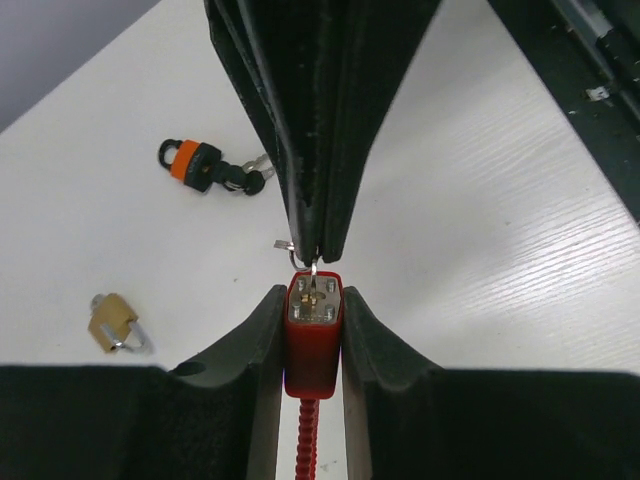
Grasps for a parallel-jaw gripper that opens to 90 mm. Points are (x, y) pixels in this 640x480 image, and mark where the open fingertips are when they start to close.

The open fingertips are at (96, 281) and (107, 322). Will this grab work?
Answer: No

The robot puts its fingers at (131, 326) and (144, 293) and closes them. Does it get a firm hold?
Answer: No

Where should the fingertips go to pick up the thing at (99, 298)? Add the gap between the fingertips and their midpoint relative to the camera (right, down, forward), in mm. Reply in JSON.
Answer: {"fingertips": [[88, 344], [128, 283]], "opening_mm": 82, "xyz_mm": [-225, 73, 406]}

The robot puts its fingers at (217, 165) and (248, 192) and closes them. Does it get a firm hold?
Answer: No

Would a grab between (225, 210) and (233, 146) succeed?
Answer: Yes

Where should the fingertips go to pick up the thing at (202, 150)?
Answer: [[209, 205], [229, 142]]

